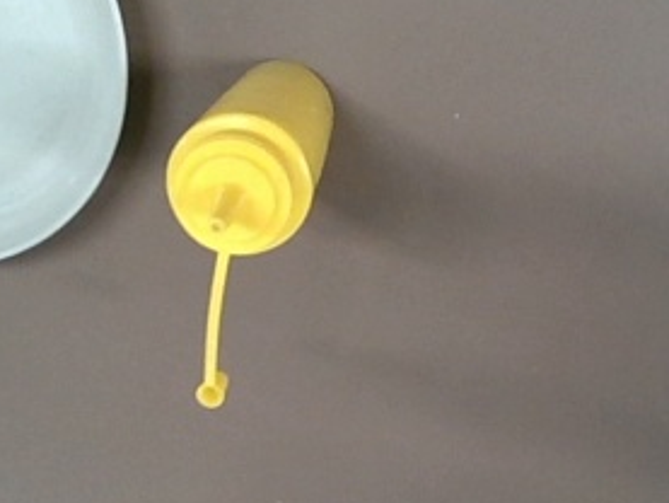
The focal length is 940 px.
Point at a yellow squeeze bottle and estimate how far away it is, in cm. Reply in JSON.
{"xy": [247, 165], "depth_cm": 29.3}
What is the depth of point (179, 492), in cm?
51.8
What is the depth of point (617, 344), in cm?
47.2
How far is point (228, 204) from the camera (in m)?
0.30
